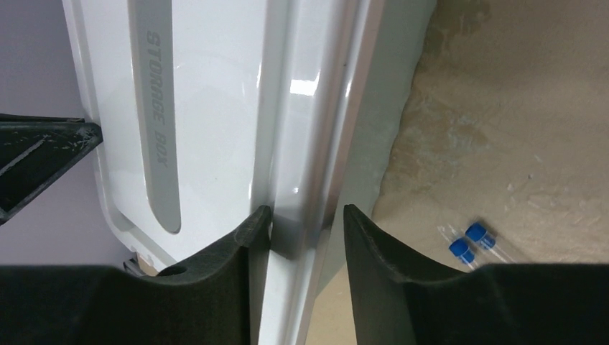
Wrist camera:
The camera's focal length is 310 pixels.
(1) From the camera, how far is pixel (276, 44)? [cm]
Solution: approximately 11.6 cm
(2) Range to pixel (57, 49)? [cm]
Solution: approximately 53.8 cm
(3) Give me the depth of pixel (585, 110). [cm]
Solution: approximately 18.0 cm
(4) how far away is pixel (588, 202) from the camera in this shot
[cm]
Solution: approximately 19.2 cm
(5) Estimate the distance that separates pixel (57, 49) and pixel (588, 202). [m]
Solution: approximately 0.746 m
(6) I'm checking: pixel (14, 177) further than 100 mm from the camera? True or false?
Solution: true
